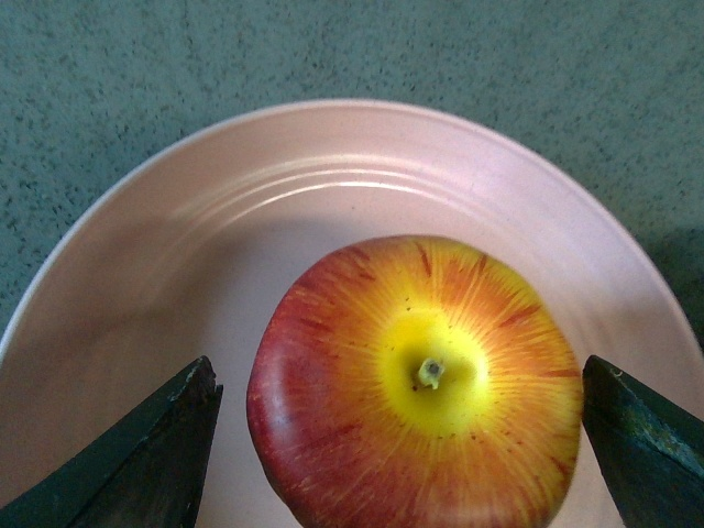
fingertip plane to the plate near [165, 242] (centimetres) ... 4.5
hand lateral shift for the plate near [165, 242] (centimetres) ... 6.7 left
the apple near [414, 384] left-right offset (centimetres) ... 0.2 right
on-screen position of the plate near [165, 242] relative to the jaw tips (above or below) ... above
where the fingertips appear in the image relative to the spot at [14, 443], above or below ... above
